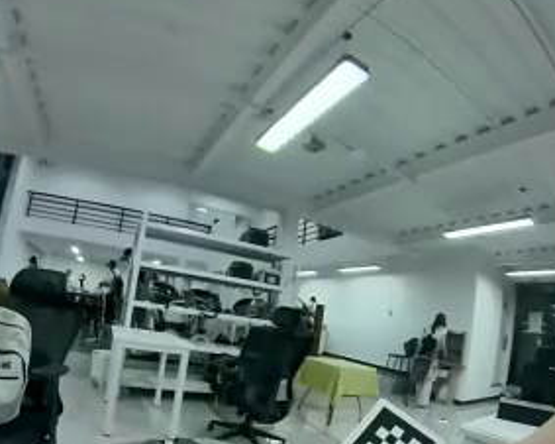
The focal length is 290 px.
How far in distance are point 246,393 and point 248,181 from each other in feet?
10.26

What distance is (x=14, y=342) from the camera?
795mm

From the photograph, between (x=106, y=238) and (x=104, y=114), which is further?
(x=106, y=238)

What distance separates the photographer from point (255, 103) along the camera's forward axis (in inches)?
102.67

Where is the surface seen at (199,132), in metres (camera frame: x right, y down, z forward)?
(-0.849, -1.049, 3.364)

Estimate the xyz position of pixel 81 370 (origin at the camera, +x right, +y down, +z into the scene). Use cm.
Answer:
(-241.7, 185.5, 286.3)

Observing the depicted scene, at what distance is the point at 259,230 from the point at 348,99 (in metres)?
1.86

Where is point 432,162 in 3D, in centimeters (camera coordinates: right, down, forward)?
(171.6, -68.6, 340.2)

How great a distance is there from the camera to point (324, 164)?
393.0 centimetres

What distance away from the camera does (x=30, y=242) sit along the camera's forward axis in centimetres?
431.2

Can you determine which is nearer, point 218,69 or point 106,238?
point 218,69

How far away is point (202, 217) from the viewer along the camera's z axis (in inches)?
216.26

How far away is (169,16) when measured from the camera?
1.93 meters

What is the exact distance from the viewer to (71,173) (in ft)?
15.52

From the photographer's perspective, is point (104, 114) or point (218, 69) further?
point (104, 114)

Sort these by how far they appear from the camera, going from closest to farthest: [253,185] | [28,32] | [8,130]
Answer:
[28,32]
[8,130]
[253,185]

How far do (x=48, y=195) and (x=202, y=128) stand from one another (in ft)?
11.47

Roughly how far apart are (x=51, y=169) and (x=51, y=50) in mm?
3576

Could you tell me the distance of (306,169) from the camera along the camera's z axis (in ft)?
13.43

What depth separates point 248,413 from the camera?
6.526 feet

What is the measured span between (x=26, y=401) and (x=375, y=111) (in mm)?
3457

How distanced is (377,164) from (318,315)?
3599 mm

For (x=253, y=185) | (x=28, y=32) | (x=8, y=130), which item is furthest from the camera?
(x=253, y=185)
